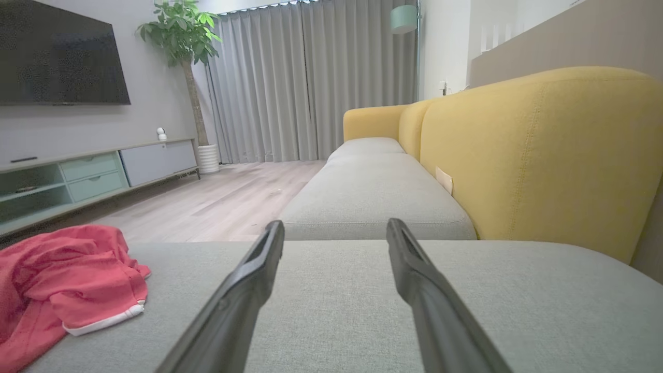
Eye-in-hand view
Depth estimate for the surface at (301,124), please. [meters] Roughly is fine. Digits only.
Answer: 3.76
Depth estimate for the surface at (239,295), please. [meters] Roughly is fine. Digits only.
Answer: 0.07
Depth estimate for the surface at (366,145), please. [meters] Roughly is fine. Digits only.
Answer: 2.16
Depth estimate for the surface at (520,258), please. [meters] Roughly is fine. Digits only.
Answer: 0.40
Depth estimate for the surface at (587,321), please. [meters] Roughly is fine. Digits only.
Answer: 0.27
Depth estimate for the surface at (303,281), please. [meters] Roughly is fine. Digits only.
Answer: 0.36
